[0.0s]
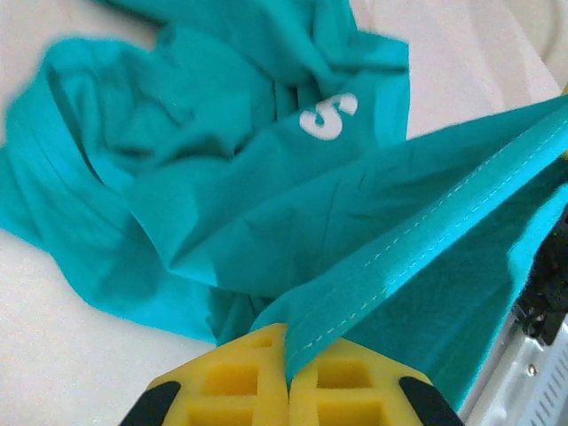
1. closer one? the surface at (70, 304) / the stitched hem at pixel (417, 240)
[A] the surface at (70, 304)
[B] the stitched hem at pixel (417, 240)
B
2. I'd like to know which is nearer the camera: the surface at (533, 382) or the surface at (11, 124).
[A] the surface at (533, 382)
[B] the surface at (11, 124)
B
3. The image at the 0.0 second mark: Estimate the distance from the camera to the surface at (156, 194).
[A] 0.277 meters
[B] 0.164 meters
B
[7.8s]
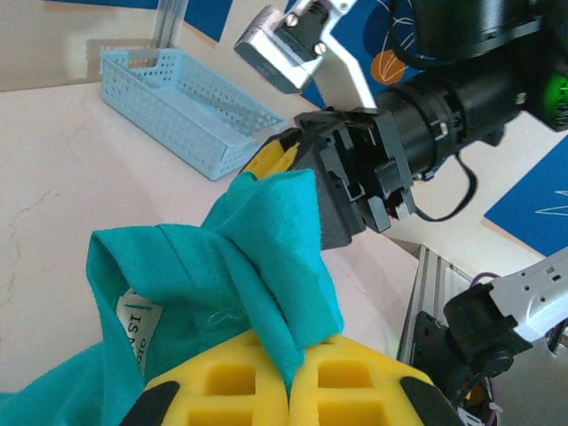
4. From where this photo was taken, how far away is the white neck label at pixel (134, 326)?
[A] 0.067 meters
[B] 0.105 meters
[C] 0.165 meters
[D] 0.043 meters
B
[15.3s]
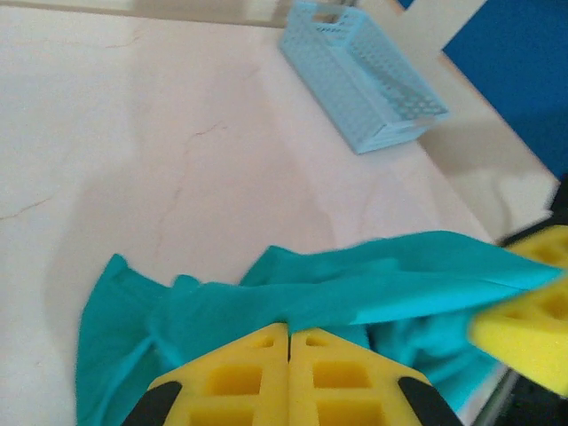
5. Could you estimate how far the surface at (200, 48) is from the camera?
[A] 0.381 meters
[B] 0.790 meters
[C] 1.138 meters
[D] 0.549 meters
D
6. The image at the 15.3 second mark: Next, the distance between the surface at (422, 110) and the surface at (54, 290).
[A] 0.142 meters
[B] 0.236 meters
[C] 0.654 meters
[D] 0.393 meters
C
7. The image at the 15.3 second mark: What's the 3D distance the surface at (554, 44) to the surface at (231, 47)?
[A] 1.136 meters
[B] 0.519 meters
B
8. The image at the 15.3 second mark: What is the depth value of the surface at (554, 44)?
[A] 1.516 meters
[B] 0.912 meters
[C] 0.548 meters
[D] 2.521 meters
C
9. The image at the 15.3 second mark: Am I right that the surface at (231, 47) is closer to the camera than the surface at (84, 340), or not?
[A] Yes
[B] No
B
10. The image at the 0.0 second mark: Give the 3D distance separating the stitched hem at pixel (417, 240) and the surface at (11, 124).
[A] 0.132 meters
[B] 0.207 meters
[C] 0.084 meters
B
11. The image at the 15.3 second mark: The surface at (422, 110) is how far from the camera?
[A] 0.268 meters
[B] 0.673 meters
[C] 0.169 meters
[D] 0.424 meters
B
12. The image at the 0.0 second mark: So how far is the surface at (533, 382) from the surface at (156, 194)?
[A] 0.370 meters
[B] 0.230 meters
A
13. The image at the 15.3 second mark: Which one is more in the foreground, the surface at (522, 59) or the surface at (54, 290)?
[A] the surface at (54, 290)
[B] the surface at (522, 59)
A
